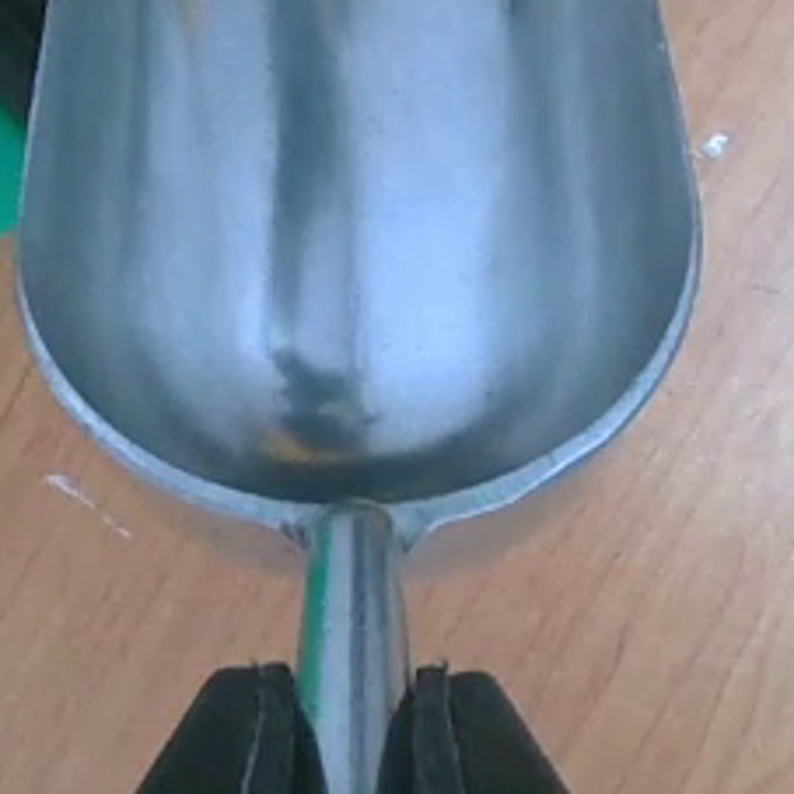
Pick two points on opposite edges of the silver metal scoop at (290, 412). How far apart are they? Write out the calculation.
Real size: about 4.4 cm
Opposite edges: (75, 412), (631, 412)
Size in the image = 631 - 75 = 556 px
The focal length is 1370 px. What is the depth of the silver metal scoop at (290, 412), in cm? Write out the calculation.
Distance = focal length * real size / size in the image = 1370 * 4.4 / 556 = 10.8 cm
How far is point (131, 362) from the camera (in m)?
0.11
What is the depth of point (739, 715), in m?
0.27
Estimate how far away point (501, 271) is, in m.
0.12
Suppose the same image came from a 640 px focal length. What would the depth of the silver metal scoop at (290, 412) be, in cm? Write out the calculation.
Distance = focal length * real size / size in the image = 640 * 4.4 / 556 = 5.1 cm
